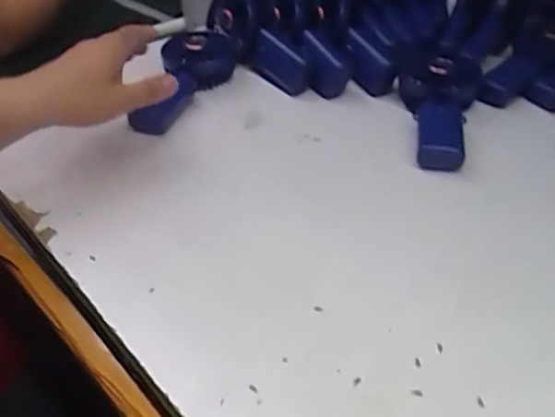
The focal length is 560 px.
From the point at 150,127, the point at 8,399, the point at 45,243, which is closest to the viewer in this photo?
the point at 45,243

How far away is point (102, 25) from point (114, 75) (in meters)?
0.588

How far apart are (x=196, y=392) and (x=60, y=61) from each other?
1.063 feet

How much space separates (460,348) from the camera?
373 millimetres

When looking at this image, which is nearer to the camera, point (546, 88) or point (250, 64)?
point (546, 88)

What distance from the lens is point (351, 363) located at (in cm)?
36.2

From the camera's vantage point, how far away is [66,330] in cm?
42.4

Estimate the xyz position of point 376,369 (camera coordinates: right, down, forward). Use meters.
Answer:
(0.063, 0.102, 0.357)

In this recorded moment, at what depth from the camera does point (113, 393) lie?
0.380 meters

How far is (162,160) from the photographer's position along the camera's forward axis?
601 mm

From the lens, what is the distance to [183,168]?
0.597 meters

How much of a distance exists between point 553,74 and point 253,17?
34.6cm

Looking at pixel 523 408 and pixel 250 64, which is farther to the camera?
pixel 250 64

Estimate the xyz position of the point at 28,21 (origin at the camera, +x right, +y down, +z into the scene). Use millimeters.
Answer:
(-479, -358, 1083)

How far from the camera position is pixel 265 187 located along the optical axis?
58.5cm

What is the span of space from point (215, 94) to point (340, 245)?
25.7 centimetres

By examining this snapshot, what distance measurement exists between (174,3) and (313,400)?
37.91 inches

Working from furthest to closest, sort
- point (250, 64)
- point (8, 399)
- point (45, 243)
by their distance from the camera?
1. point (250, 64)
2. point (8, 399)
3. point (45, 243)

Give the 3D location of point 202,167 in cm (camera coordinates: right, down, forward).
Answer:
(-8.0, -4.4, 60.0)

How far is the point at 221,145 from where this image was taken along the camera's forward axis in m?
0.602

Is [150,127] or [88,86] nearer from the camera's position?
[88,86]

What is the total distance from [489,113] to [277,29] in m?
0.276

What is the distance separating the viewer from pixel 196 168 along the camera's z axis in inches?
23.51
